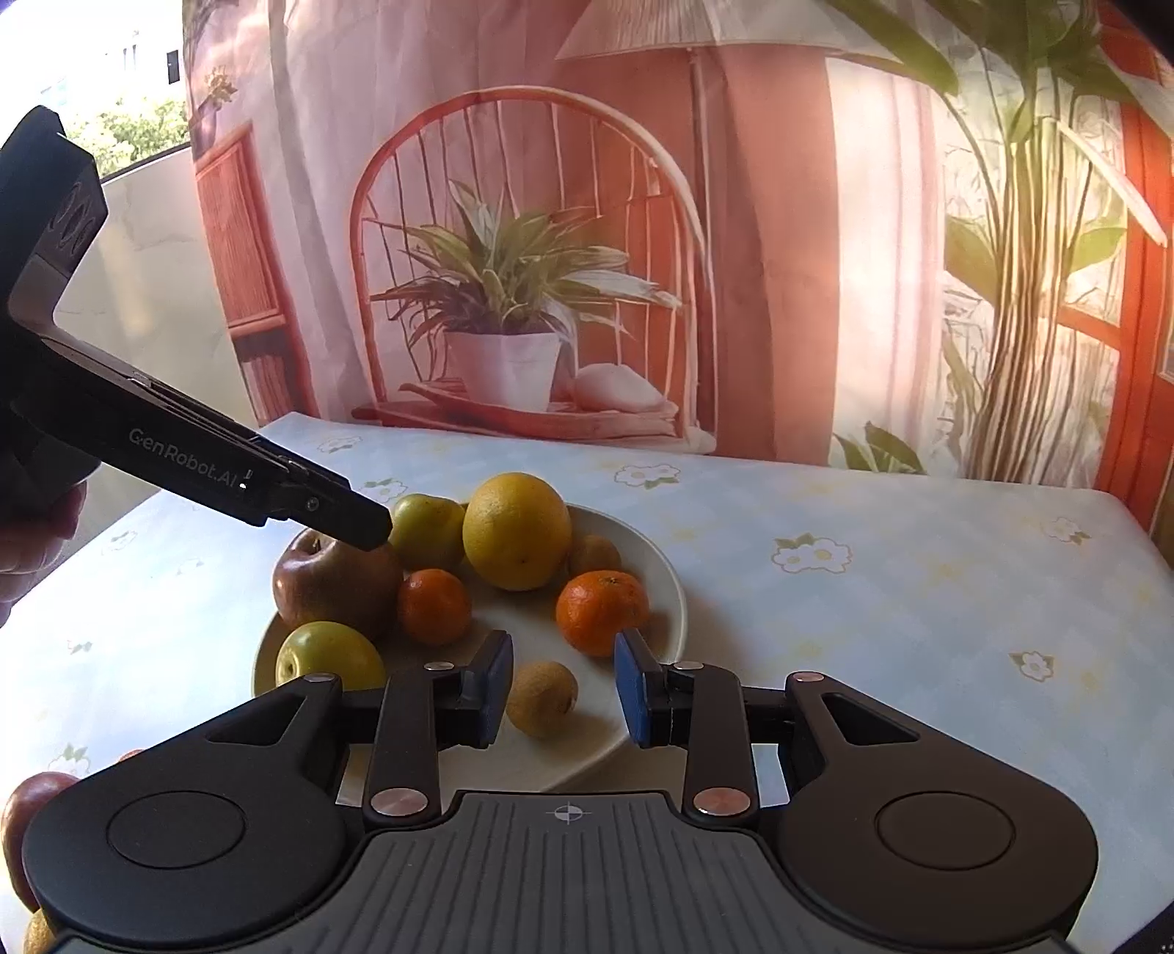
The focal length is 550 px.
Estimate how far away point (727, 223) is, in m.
0.399
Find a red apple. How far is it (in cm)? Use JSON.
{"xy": [331, 584], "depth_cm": 23.2}
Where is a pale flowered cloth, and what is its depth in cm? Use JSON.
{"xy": [881, 588], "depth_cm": 25.3}
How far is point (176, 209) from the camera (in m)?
0.742
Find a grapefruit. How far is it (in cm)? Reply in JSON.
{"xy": [518, 533], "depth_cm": 26.1}
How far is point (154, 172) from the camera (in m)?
0.681
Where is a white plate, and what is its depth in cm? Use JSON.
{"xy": [672, 580], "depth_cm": 24.4}
